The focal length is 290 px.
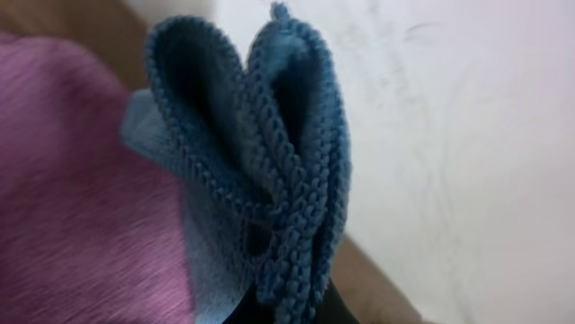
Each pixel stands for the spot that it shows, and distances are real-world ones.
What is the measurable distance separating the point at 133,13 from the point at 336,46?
0.155 metres

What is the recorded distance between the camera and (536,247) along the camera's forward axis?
1.476 feet

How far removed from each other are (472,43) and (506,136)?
11.4 cm

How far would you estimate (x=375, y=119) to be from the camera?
303mm

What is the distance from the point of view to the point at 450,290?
29.98 inches

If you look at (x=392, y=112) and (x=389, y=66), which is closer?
(x=389, y=66)

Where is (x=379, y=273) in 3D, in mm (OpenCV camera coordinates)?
(194, 240, 630)

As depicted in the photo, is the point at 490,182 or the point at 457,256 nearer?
the point at 490,182

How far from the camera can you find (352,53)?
24.8 centimetres

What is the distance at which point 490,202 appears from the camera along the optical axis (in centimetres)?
37.9

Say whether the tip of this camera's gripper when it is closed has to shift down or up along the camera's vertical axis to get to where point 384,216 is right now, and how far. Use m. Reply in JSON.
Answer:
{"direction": "down", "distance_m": 0.053}

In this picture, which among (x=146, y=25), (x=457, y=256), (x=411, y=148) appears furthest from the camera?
(x=457, y=256)

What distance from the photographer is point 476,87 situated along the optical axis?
250mm

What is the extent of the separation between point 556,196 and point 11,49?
480 mm

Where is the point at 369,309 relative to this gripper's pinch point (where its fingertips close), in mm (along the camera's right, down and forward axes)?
(156, 251, 470)

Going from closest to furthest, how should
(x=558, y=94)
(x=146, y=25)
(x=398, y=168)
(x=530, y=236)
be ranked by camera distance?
(x=146, y=25) → (x=558, y=94) → (x=398, y=168) → (x=530, y=236)

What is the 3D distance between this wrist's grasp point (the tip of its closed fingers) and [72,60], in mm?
127

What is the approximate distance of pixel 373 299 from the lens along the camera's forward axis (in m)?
0.588

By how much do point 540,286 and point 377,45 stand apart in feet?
2.180

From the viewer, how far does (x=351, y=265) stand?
50.7 cm

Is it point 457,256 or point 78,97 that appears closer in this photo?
point 78,97

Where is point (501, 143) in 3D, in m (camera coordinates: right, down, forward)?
(0.213, -0.019, 0.291)

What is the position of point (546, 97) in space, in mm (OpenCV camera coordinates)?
(216, -54, 243)

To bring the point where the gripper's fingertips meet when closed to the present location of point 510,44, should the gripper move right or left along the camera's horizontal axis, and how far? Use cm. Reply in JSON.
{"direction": "right", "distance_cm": 16.6}

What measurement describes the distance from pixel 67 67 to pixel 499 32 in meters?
0.271

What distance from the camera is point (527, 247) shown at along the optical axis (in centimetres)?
45.8

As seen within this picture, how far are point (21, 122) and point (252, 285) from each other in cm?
11.9
